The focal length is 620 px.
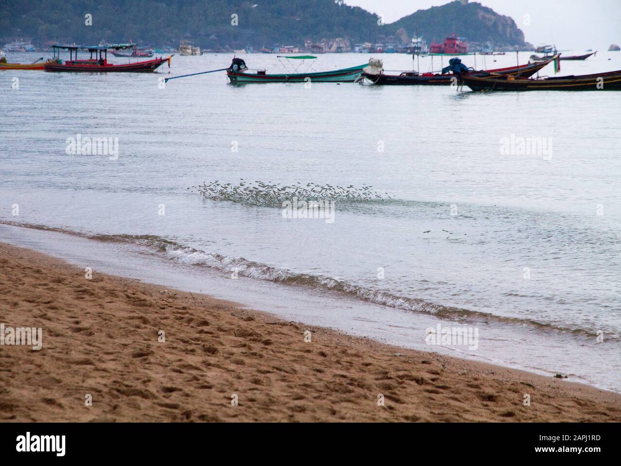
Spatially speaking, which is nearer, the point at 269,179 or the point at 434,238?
the point at 434,238

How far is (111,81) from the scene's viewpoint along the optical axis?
76537mm

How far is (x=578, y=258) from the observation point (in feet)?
36.0

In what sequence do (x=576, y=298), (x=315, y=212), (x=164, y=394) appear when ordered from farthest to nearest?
(x=315, y=212)
(x=576, y=298)
(x=164, y=394)

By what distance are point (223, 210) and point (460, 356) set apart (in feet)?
29.2

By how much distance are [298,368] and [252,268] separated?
4.55 m

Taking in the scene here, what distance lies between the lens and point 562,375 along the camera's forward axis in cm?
626

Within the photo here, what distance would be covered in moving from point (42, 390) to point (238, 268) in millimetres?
5515

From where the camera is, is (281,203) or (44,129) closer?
(281,203)

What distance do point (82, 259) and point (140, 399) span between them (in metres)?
6.29

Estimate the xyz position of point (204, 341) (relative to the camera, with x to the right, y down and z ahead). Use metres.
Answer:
(-1.08, 1.11, 6.29)

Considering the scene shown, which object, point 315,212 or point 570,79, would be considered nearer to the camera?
point 315,212

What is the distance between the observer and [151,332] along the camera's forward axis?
6428 millimetres

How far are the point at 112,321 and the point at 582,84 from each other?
57739 mm

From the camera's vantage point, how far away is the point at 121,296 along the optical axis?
776cm

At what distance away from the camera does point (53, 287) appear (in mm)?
7910

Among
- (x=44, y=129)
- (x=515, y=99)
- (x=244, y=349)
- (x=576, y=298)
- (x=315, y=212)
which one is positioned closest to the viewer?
(x=244, y=349)

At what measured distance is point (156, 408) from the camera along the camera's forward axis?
178 inches

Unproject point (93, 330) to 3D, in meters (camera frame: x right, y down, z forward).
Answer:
(-2.21, 0.99, 6.26)

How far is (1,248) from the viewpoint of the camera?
1054 cm

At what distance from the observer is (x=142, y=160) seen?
22.1 metres

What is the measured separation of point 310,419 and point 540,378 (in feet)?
9.20

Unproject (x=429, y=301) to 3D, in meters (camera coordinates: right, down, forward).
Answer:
(1.67, 0.96, 8.65)
